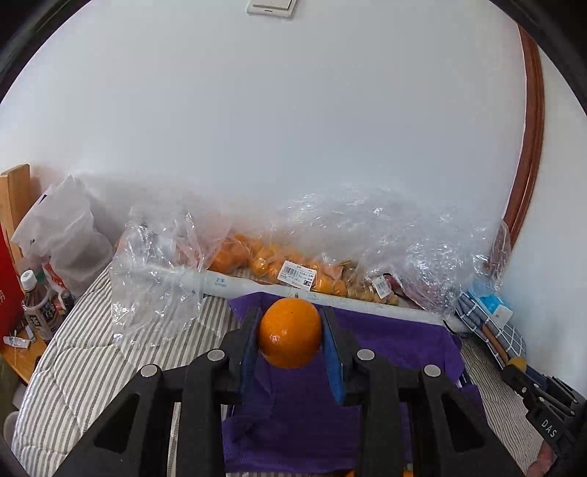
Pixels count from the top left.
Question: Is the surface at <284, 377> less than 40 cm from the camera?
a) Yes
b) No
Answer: a

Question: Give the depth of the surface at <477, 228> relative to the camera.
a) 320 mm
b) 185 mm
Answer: a

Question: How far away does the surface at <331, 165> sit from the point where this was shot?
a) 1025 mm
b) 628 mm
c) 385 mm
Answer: c

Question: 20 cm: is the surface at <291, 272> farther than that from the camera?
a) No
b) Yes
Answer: b

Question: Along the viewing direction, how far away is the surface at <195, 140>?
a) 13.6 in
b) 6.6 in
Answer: a

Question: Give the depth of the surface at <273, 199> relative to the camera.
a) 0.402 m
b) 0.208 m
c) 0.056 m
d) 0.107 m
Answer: a

